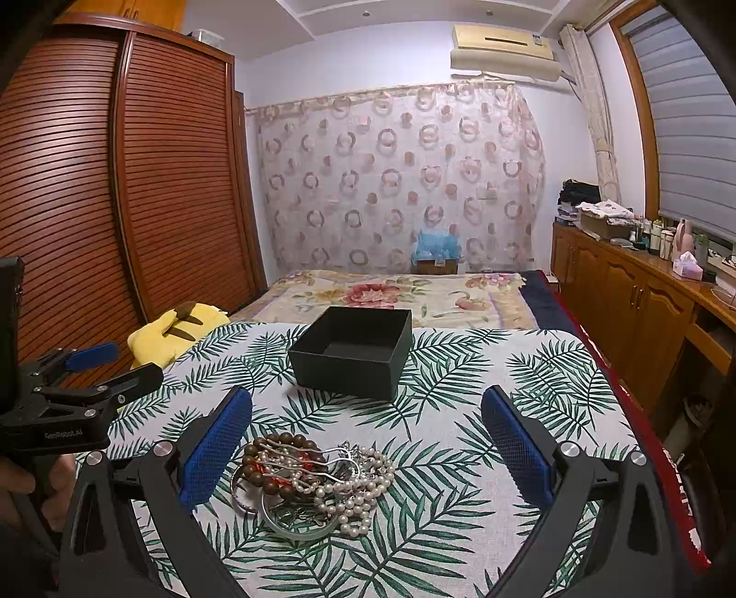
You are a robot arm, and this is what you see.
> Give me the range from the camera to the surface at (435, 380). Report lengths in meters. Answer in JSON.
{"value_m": 0.339}
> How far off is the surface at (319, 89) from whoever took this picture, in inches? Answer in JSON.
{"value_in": 69.1}
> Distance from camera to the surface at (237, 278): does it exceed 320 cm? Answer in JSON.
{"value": false}
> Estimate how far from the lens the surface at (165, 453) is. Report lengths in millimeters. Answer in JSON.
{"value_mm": 61}
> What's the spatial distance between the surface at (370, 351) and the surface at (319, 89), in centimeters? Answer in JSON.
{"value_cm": 232.6}
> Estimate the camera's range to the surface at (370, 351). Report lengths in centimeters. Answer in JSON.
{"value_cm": 40.9}
